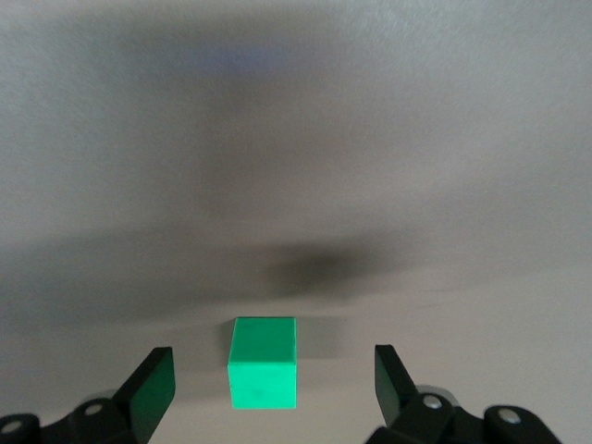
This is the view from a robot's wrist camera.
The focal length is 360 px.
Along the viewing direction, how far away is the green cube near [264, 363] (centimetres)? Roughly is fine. 18
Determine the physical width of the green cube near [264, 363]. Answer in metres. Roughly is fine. 0.04
